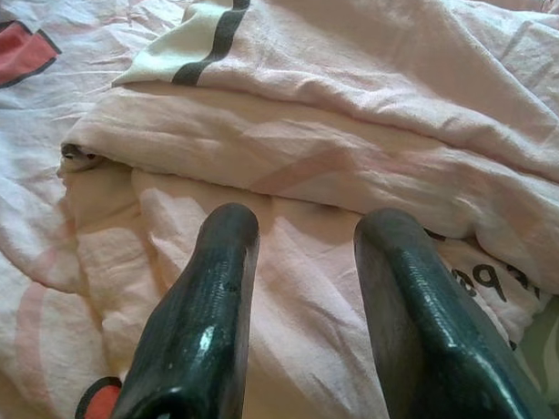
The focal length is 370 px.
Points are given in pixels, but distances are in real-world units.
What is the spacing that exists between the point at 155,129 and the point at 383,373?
15.0 cm

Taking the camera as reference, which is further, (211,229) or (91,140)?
(91,140)

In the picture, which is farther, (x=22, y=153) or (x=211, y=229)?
(x=22, y=153)

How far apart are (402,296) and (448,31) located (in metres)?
0.162

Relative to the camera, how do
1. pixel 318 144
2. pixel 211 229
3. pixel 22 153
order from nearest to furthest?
pixel 211 229 → pixel 318 144 → pixel 22 153

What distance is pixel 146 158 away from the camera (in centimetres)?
18.3

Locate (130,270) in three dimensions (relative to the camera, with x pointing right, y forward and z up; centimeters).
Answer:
(-7.4, 18.2, -3.1)

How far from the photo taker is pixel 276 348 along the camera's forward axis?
15.4cm

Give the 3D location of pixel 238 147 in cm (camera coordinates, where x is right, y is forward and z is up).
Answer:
(-2.0, 17.5, 3.0)

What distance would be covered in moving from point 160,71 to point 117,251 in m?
0.093

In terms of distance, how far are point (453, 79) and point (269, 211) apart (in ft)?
0.353

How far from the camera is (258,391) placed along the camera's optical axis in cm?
15.6

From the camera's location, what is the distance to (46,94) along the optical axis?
26.5 cm

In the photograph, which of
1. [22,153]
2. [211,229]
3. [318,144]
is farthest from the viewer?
[22,153]

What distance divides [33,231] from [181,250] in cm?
10.0

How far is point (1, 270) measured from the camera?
19.7 cm

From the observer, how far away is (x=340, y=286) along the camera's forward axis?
0.161m

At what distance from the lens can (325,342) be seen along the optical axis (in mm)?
153

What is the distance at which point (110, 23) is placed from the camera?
0.991 ft

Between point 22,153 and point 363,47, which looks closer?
point 363,47

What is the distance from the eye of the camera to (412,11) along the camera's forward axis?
0.590 feet

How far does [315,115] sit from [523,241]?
0.351ft

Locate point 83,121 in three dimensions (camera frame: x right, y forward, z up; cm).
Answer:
(-10.1, 18.7, 4.5)
